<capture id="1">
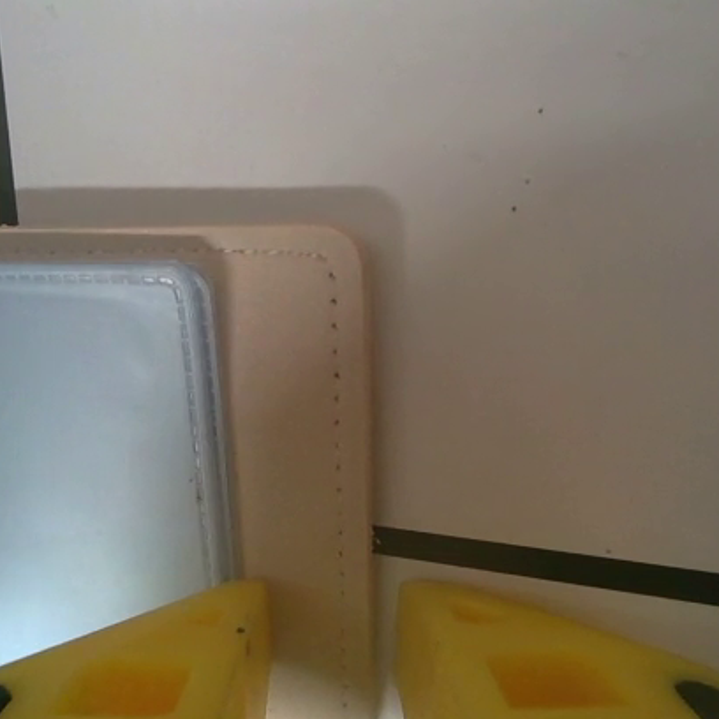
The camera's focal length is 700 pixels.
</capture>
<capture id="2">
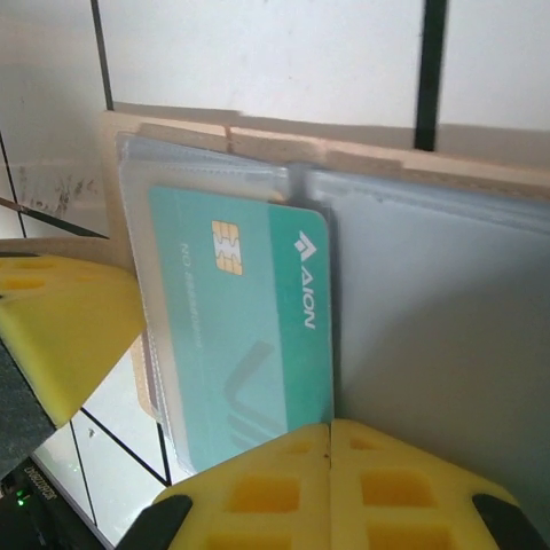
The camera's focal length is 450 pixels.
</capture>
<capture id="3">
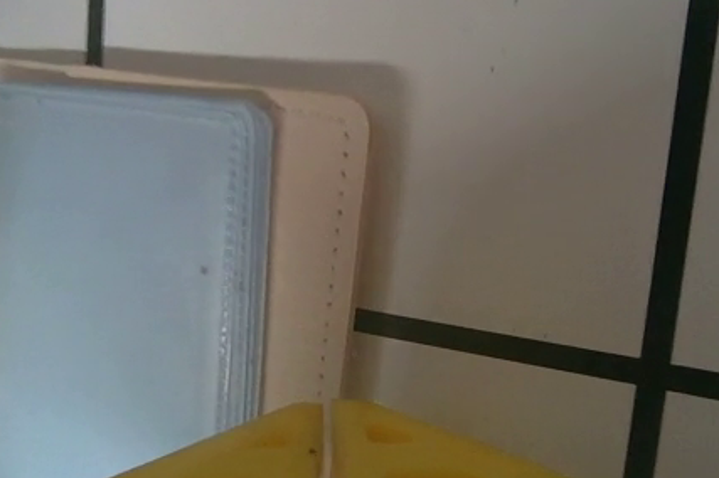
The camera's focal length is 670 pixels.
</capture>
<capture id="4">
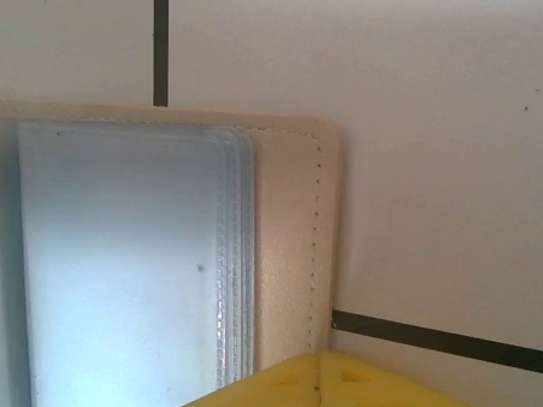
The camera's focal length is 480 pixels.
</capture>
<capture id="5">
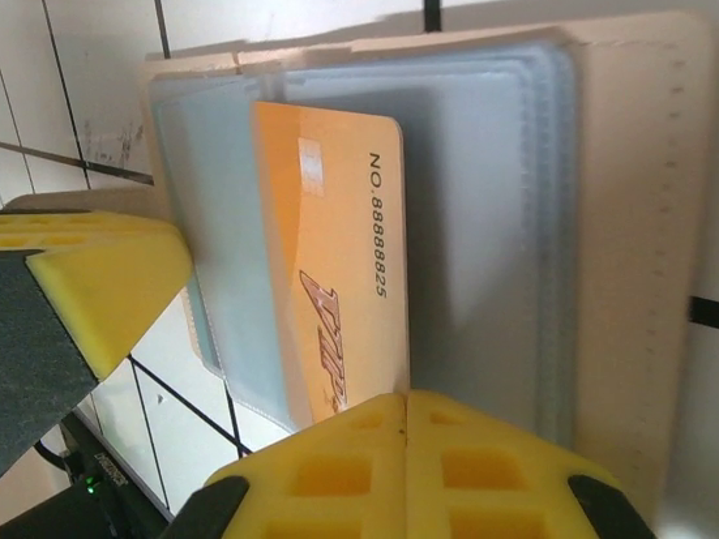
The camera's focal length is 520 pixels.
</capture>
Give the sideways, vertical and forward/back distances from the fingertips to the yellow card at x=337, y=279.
left by 0.5 in / up by 0.7 in / forward by 0.8 in

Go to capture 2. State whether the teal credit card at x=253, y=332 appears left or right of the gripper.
left

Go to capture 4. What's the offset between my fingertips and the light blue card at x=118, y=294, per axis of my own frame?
left by 1.8 in / up by 0.3 in / forward by 0.7 in

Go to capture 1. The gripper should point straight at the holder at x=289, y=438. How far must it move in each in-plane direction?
left by 0.2 in / up by 1.0 in

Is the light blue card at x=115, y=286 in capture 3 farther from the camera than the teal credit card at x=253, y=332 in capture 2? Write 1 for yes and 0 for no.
1

